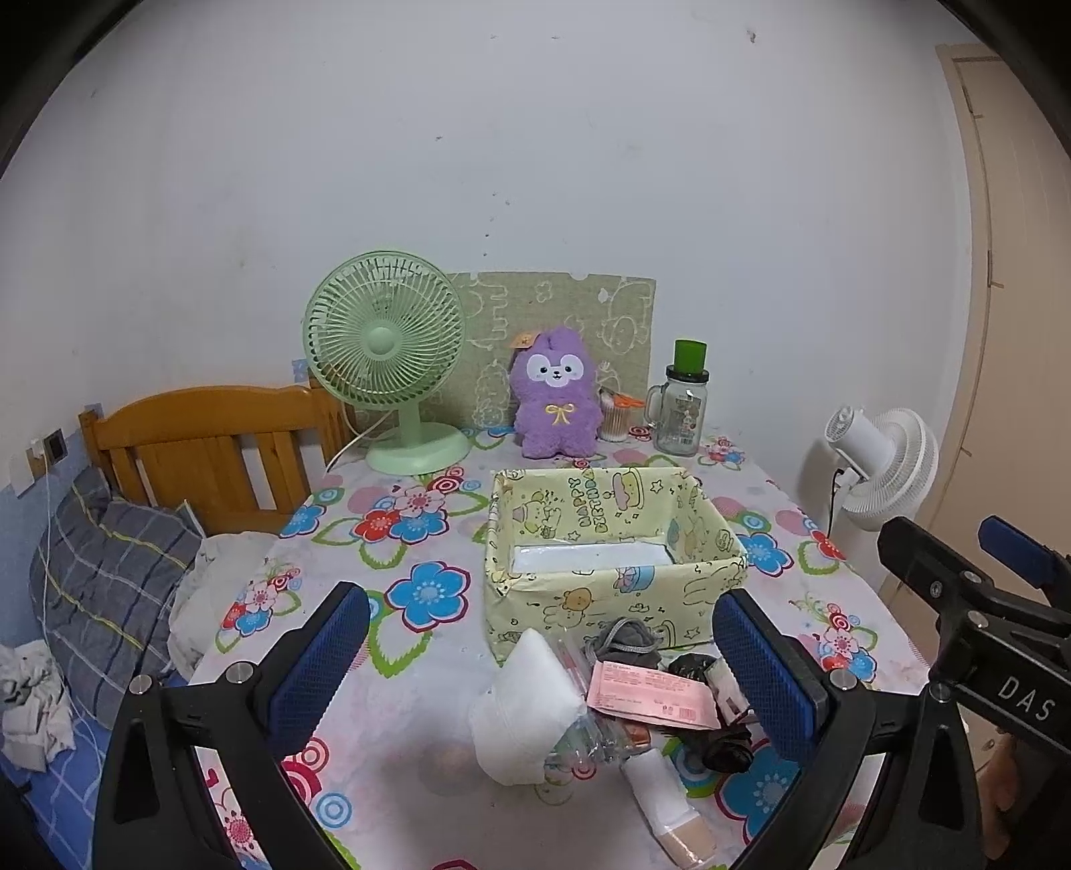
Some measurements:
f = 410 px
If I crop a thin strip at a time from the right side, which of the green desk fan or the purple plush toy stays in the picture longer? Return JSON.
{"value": "the green desk fan"}

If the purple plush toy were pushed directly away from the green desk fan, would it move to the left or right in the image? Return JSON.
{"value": "right"}

